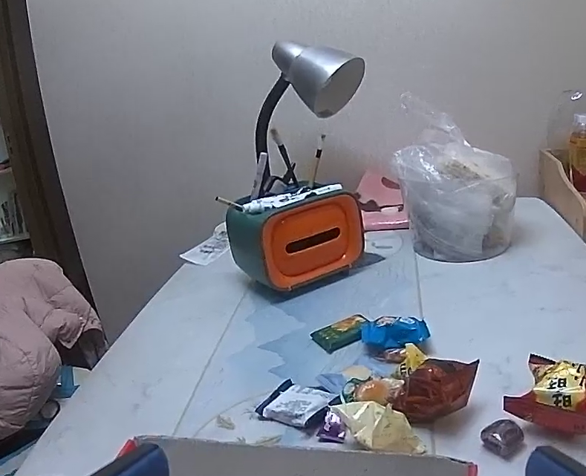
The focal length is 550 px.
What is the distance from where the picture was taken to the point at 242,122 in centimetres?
133.0

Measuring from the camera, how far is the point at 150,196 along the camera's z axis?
56.54 inches

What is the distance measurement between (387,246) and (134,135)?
2.440 ft

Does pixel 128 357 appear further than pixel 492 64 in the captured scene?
No

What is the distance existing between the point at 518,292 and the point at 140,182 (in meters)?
1.011

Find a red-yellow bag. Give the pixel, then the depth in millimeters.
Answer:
(566,395), 459 millimeters

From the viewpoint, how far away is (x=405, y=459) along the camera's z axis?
35.5 cm

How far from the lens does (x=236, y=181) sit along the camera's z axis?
1.381 m

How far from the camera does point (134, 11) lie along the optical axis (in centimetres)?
127.8

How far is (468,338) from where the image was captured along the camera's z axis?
68.5 centimetres

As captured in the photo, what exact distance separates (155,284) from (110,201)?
0.880 feet

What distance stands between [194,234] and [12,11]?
2.073 meters

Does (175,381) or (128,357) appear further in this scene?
(128,357)

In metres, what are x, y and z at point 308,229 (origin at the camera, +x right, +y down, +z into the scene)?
(0.024, -0.014, 0.876)

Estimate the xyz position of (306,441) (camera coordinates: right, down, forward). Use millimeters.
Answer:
(12, 212, 551)

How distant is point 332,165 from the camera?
1337 mm

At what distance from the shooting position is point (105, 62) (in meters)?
1.334

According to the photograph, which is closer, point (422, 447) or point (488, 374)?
point (422, 447)

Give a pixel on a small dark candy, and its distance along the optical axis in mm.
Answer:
(503, 436), 470 mm
